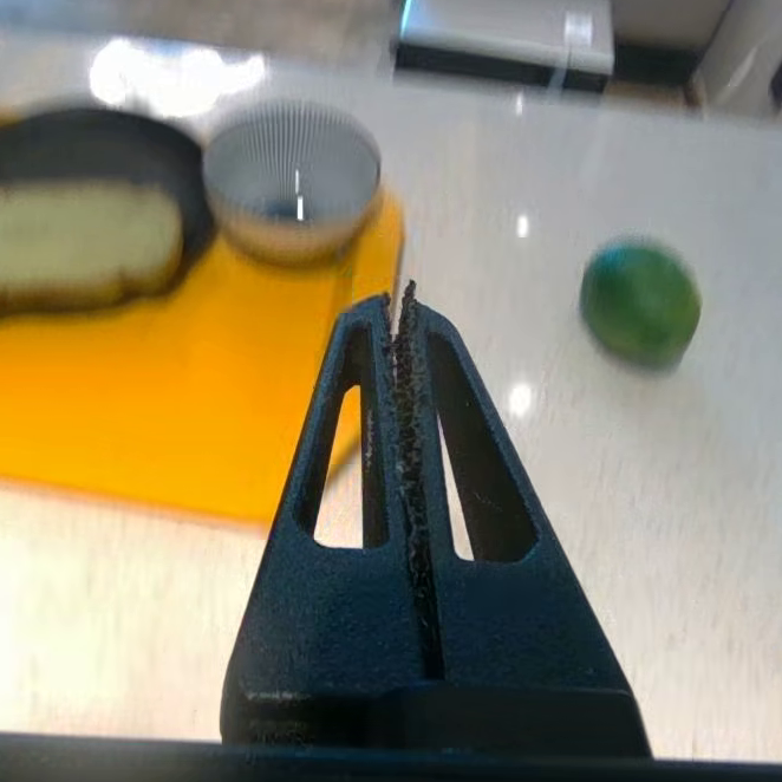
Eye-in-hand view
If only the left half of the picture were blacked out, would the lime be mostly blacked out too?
no
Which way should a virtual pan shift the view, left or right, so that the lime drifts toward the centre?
right
